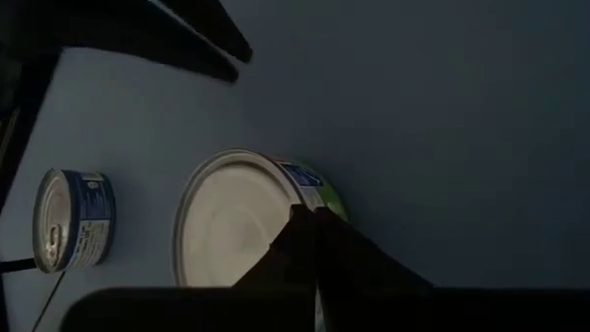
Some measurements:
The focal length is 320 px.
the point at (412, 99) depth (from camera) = 12.5 centimeters.
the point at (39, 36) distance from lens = 10.6 centimeters.
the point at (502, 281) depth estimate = 10.3 centimeters.
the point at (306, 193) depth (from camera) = 11.9 centimeters.
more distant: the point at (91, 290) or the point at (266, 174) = The point at (91, 290).
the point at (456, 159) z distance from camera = 11.4 centimeters.
